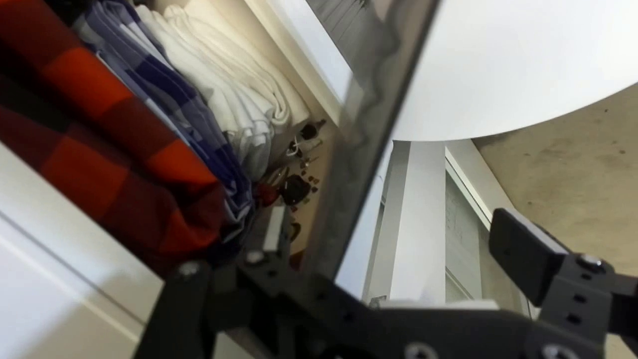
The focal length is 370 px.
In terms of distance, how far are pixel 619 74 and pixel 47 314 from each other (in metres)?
0.663

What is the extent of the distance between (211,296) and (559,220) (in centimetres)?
178.3

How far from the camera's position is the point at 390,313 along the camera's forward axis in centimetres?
9.2

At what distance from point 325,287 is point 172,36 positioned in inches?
10.20

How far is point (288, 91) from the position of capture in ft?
1.032

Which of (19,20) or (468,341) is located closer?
(468,341)

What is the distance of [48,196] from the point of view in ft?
0.391

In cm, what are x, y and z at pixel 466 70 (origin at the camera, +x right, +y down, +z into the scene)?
(23.0, -17.0, 57.0)

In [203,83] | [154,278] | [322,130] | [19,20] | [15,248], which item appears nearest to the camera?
[15,248]

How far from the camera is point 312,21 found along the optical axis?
0.309 meters

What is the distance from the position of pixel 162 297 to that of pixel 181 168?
174 mm

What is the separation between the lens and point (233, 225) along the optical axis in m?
0.304

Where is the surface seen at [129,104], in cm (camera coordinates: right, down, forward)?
(-12.5, -5.0, 24.3)

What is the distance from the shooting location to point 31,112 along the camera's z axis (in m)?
0.213

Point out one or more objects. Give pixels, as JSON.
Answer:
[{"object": "blurred door panel", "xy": [366, 150]}]

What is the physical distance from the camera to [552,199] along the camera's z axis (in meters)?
1.501

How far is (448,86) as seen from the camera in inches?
23.37

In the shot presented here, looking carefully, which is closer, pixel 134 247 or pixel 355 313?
pixel 355 313
